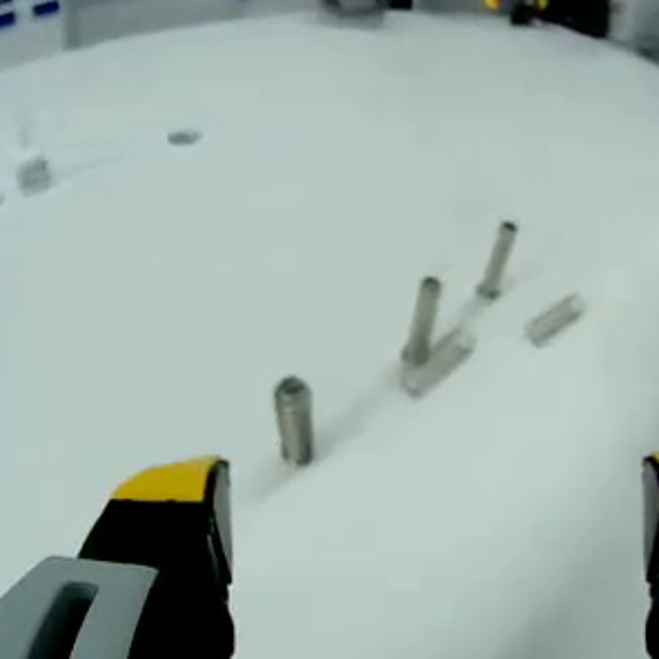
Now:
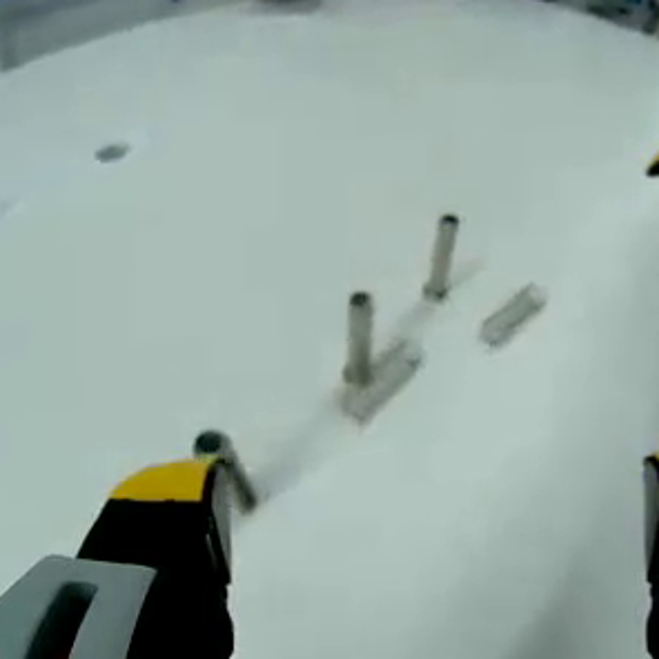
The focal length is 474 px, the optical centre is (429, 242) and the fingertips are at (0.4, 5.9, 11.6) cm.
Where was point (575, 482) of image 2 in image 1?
[601, 472]
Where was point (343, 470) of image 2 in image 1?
[397, 438]
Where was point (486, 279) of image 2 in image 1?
[538, 284]
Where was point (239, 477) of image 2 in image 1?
[306, 430]
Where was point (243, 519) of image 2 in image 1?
[301, 470]
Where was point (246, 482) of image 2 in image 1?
[309, 434]
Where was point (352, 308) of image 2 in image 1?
[421, 291]
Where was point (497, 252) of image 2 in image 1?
[551, 261]
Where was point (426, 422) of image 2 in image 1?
[474, 403]
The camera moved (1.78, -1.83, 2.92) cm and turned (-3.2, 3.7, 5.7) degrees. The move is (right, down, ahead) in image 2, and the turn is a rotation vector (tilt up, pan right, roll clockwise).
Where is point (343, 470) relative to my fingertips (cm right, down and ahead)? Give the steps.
Same point in image 1: (397, 438)
Lens distortion: too large to triangulate
Estimated depth: about 20.0 cm
Right of the camera: about -4.0 cm
Down from the camera: about 10.6 cm
From the fingertips = (right, down, depth) - fingertips = (-4.0, 10.6, 20.0) - (0.4, 5.9, 11.6) = (-4.4, 4.7, 8.4) cm
Would the fingertips close on that exact spot? no
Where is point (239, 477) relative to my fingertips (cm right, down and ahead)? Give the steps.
Same point in image 1: (306, 430)
Lens distortion: too large to triangulate
Estimated depth: about 16.0 cm
Right of the camera: about -7.5 cm
Down from the camera: about 9.3 cm
From the fingertips = (right, down, depth) - fingertips = (-7.5, 9.3, 16.0) - (0.4, 5.9, 11.6) = (-7.9, 3.4, 4.4) cm
Would the fingertips close on that exact spot? no
